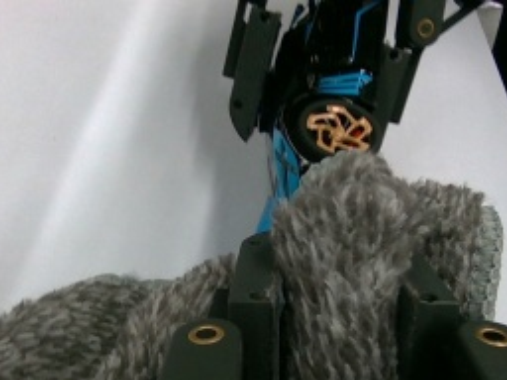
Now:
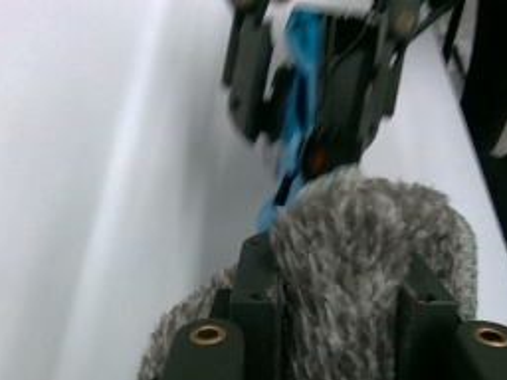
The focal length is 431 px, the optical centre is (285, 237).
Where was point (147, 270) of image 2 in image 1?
[149, 176]
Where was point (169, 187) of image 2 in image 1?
[180, 97]
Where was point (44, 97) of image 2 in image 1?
out of view
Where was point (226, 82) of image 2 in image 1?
moved
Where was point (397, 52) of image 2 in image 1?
moved
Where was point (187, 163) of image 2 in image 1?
[201, 77]
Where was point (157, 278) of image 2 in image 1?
[159, 185]
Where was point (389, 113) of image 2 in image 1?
moved
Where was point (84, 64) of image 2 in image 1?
out of view
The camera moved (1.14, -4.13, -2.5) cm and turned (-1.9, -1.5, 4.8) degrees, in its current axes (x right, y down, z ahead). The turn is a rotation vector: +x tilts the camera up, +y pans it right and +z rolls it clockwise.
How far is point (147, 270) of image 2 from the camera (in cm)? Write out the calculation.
Same point in image 1: (149, 176)
Lens distortion: small
Without the rotation = (149, 176) rotated by (1.9, 1.5, -4.8) degrees = (155, 173)
Shift in y = 173 - 270 = -97 px
Pixels from centre = 173 - 237 = -64 px
Depth = (focal length × move down - pixels from centre × move ahead) / shift = (431 × (-4.13) - (-64) × (-2.5)) / (-97) = (-1780.03 - 160) / (-97) = -1940.03 / (-97) = 20.0 cm
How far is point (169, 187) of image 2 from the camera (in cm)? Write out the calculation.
Same point in image 1: (180, 97)
Lens distortion: small
Without the rotation = (180, 97) rotated by (1.9, 1.5, -4.8) degrees = (179, 91)
Shift in y = 91 - 187 = -96 px
Pixels from centre = 91 - 237 = -146 px
Depth = (focal length × move down - pixels from centre × move ahead) / shift = (431 × (-4.13) - (-146) × (-2.5)) / (-96) = (-1780.03 - 365) / (-96) = -2145.03 / (-96) = 22.3 cm
